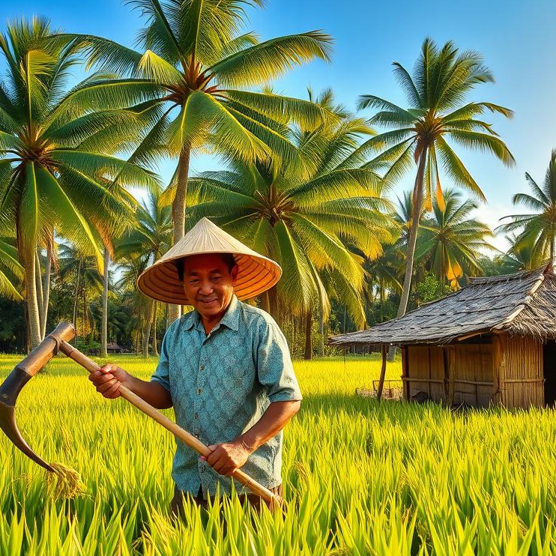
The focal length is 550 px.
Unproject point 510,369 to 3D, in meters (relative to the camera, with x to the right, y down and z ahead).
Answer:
(3.32, 1.30, 7.65)

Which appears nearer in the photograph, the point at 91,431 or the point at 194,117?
the point at 91,431

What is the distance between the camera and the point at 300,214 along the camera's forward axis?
15837mm

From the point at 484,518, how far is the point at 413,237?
14868 millimetres

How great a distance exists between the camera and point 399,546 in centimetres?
140

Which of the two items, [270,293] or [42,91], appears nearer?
[42,91]

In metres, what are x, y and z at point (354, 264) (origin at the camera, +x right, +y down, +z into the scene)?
(2.16, -0.35, 15.31)

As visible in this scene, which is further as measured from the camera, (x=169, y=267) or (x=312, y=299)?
(x=312, y=299)

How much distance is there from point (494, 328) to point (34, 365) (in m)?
6.53

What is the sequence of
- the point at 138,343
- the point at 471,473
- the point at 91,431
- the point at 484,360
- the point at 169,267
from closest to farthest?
1. the point at 169,267
2. the point at 471,473
3. the point at 91,431
4. the point at 484,360
5. the point at 138,343

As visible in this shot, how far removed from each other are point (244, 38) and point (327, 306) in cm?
784

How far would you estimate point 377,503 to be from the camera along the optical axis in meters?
2.32

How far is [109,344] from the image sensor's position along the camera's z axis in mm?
38448

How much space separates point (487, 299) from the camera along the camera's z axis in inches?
365

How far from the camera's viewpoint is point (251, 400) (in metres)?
1.84

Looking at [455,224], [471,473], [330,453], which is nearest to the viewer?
[471,473]

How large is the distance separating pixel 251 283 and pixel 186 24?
1025 cm

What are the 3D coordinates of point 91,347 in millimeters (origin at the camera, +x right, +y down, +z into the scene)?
(-10527, 3950, 30889)

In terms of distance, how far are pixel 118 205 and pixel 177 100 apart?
113 inches

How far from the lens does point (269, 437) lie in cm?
164

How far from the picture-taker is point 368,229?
16532mm

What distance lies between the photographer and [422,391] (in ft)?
30.5

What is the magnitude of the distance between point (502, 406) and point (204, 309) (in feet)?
21.1
